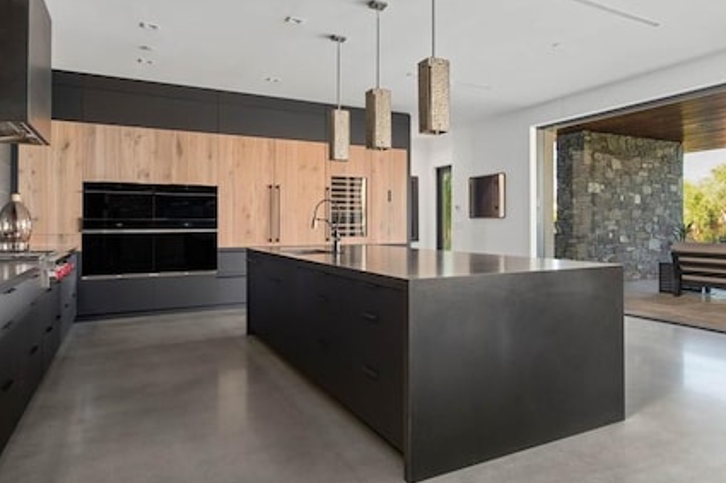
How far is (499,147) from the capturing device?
7740mm

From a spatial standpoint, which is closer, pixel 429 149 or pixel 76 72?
pixel 76 72

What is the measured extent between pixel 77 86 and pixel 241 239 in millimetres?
2291

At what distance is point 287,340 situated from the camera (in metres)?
3.85

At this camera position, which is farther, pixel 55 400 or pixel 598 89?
pixel 598 89

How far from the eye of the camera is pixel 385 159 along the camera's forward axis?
7259mm

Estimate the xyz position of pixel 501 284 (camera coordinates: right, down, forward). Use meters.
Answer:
(0.59, 0.18, 2.20)

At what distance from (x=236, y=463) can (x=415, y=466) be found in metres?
0.77

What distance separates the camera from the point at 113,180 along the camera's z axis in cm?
603

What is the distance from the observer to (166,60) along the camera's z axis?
545 centimetres

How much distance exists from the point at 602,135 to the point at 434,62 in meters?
6.09

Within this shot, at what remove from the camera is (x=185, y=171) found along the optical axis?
631 cm

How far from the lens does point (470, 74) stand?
5614 mm

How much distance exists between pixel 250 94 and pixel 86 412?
4.48 meters

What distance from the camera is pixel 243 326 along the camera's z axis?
17.7 ft

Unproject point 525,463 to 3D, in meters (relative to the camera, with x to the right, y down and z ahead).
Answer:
(0.68, 0.92, 2.17)

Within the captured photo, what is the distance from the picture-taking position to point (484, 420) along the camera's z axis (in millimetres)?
2197

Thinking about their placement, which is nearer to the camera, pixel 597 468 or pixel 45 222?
pixel 597 468

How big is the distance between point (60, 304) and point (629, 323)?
4938 millimetres

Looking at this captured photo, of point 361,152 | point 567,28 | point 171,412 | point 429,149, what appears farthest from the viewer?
point 429,149

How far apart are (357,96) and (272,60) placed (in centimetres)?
157

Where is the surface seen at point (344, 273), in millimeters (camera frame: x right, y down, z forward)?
(-81, 159, 2687)

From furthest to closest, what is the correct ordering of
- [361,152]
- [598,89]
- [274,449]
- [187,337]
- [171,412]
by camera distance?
1. [361,152]
2. [598,89]
3. [187,337]
4. [171,412]
5. [274,449]
